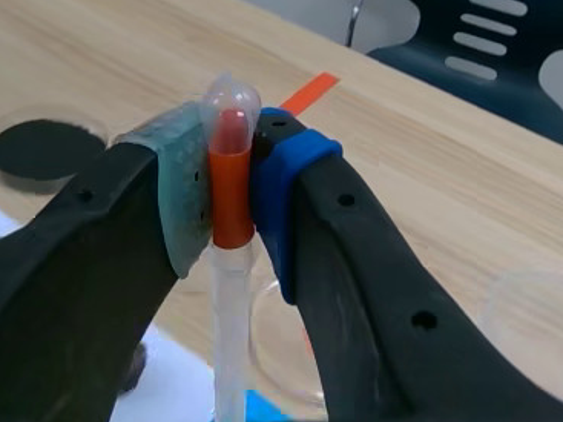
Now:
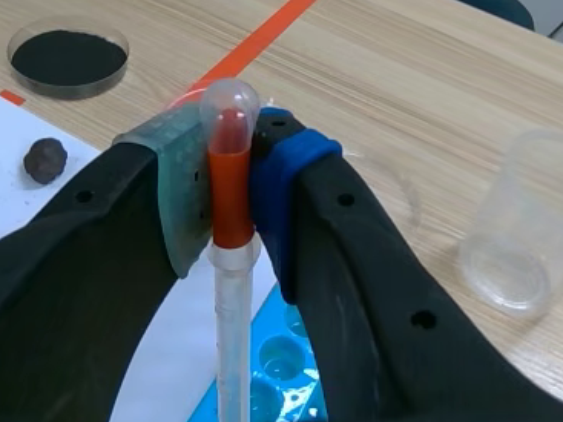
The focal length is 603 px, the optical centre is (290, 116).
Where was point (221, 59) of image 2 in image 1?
hidden
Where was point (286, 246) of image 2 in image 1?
on the gripper
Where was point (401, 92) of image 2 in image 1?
[397, 204]
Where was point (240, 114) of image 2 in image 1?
moved
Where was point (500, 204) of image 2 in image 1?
hidden
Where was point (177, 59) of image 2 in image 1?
hidden
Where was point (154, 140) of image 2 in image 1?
on the gripper
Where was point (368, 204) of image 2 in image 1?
on the gripper
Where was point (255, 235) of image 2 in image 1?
on the gripper
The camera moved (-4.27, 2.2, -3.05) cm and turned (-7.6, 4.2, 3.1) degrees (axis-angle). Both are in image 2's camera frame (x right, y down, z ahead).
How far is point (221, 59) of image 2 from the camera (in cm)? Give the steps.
In image 1: hidden, so can't triangulate
Depth by eye ≈ 50.0 cm
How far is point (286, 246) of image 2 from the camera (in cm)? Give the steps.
In image 1: it moves with the camera, so can't triangulate
Depth by eye ≈ 10.0 cm
